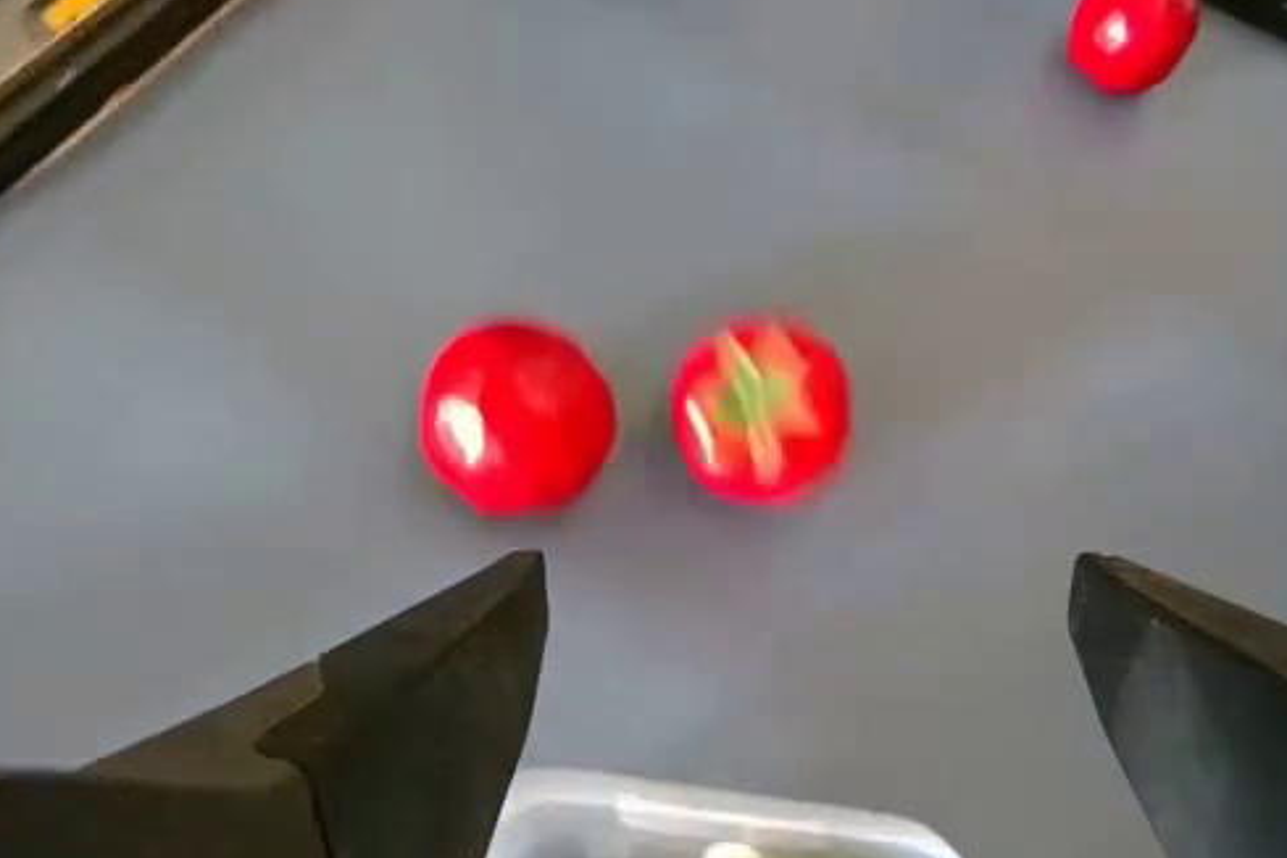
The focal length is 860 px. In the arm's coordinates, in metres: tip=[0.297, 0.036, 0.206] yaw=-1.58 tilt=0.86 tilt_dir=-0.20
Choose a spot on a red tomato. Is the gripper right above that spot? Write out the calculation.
Red tomato: at (514, 409)
Where the gripper would land: (634, 780)
Offset right in the picture ≈ -0.052 m
Offset up in the picture ≈ 0.109 m
Picture right, in the arm's axes = (cos(yaw), sin(yaw)) = (cos(-1.58), sin(-1.58)) = (-0.009, -1.000)
Picture up, in the arm's axes = (-sin(yaw), cos(yaw)) = (1.000, -0.009)
Move = offset right * picture right + offset up * picture up = -0.052 * (-0.009, -1.000) + 0.109 * (1.000, -0.009) = (0.109, 0.051) m
Target = tip + move = (0.297, 0.036) + (0.109, 0.051) = (0.406, 0.087) m
Length of the move = sqrt(0.109^2 + 0.051^2) = 0.120 m
Lined up (within 0.02 m)? 0.120 >= 0.02, so no
